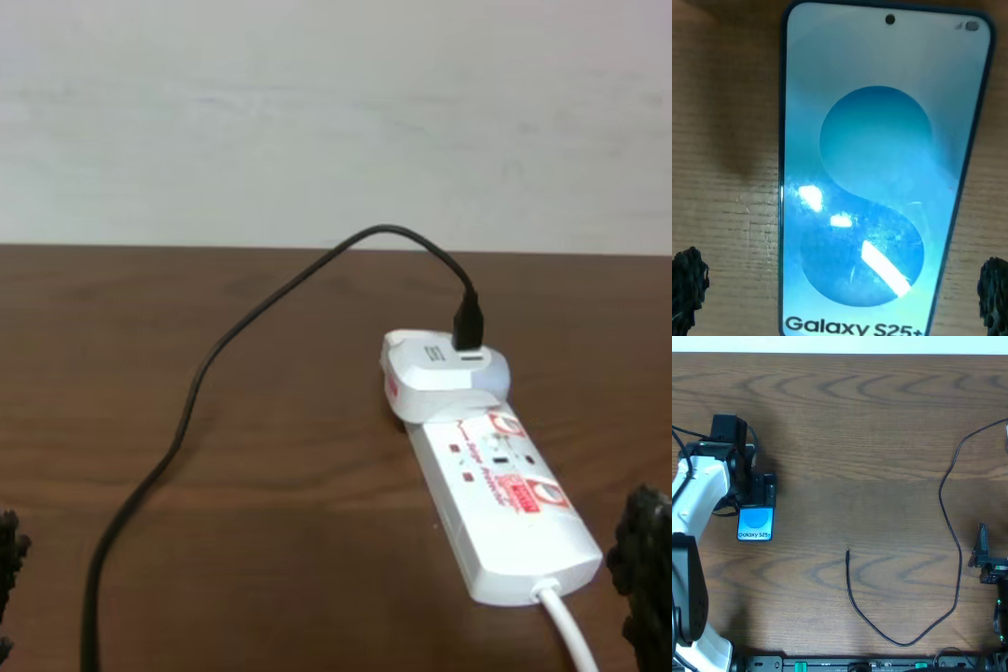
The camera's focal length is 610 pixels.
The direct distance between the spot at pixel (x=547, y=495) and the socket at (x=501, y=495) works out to 2.4 cm.
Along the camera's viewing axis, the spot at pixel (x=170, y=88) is 52.5 cm out.
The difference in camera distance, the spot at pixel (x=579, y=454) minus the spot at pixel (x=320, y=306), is -13.3 cm.
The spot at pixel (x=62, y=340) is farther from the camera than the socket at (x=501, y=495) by 13.3 cm.
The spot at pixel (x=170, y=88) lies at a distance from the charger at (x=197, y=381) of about 28.8 cm.
